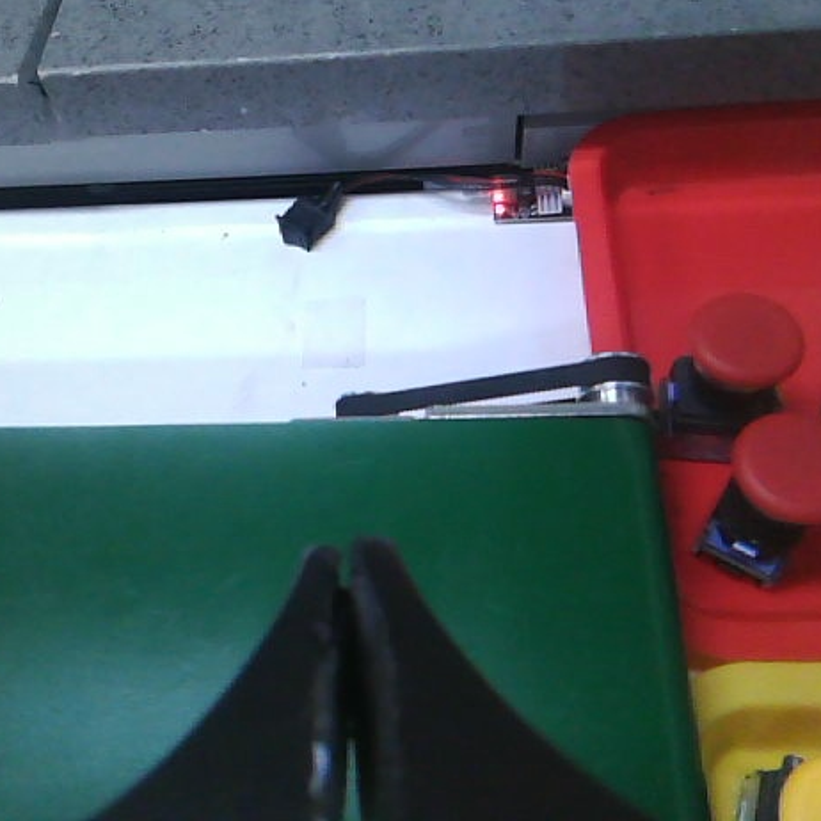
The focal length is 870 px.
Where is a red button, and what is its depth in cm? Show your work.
Pixel: (795, 464)
Edges: (797, 414), (797, 523)
Apparent span = 523 - 414 = 109 px
Actual span ≈ 3.5 cm
Distance from the camera = focal length * actual span / apparent span = 870 * 3.5 / 109 = 27.9 cm
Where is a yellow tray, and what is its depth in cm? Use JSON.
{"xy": [763, 713], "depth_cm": 28.8}
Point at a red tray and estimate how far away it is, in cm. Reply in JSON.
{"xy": [782, 203], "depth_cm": 42.2}
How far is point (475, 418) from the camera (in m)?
0.306
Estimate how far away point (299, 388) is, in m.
0.406
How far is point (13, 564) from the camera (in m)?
0.304
